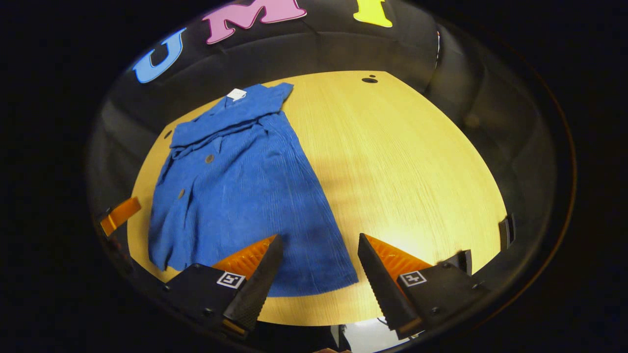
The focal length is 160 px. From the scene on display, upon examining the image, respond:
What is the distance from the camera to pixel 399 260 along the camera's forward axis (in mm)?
91

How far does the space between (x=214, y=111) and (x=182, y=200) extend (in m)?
0.420

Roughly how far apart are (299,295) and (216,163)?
0.933 ft

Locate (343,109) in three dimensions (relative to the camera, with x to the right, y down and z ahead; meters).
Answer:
(0.064, -0.182, 0.320)

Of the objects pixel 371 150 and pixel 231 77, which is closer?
pixel 371 150

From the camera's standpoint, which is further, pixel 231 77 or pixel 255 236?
pixel 231 77

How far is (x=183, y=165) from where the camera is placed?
296 mm

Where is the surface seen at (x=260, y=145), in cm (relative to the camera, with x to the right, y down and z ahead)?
(-10.4, -7.5, 28.1)

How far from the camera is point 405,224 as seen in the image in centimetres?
17.2

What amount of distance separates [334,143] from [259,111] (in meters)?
0.210

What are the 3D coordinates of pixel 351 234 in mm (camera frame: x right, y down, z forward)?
(45, 75, 178)

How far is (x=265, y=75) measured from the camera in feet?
1.587

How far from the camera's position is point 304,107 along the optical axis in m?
0.347

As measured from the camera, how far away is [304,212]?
194 millimetres

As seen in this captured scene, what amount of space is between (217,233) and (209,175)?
0.122 meters

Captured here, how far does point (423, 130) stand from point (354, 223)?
0.261 metres

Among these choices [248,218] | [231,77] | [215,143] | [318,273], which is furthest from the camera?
[231,77]

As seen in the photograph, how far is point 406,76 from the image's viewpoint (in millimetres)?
487

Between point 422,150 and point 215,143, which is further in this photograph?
point 215,143

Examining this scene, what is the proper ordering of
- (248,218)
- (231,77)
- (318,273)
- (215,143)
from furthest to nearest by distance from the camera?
(231,77)
(215,143)
(248,218)
(318,273)

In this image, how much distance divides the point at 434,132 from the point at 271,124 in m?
0.350

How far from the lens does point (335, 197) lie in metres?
0.209

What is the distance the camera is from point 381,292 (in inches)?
2.89
